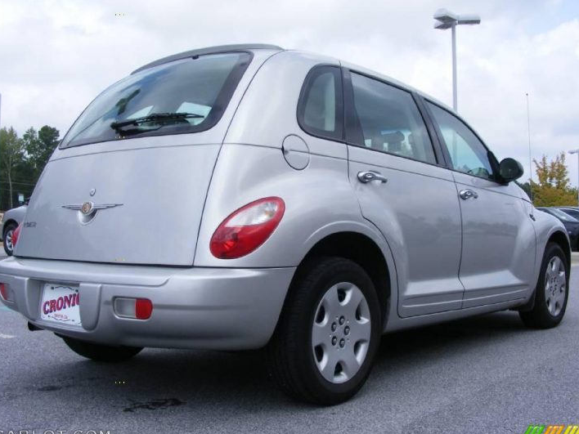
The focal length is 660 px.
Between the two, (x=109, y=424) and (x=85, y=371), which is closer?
(x=109, y=424)

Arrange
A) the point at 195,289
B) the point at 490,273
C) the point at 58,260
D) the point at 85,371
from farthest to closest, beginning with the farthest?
the point at 490,273, the point at 85,371, the point at 58,260, the point at 195,289

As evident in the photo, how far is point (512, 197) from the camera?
16.5ft

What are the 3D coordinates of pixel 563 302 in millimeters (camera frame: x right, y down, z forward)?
(2315, 718, 5627)

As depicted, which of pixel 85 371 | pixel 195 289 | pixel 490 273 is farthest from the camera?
pixel 490 273

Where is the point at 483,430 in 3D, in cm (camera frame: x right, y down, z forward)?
(82, 90, 282)

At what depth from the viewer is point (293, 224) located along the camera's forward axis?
291 cm

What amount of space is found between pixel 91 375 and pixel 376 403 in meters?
1.64

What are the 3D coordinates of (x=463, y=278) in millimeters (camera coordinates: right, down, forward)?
(1103, 389, 4225)

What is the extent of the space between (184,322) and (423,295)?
5.25 feet

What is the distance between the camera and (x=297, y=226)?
2.92 meters

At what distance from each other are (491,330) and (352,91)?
2.74 metres

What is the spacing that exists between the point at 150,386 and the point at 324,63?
1.96 meters

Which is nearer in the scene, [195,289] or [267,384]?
[195,289]

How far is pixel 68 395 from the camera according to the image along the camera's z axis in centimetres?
334

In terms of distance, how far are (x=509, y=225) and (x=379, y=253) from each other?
1757mm

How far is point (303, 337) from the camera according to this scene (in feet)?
9.59

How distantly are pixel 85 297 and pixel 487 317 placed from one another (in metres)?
4.39

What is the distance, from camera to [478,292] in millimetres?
4356

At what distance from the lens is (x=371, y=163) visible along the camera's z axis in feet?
11.6

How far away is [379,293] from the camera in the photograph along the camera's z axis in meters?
3.56

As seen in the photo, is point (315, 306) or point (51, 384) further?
point (51, 384)

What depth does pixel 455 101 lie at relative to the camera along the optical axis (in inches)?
744
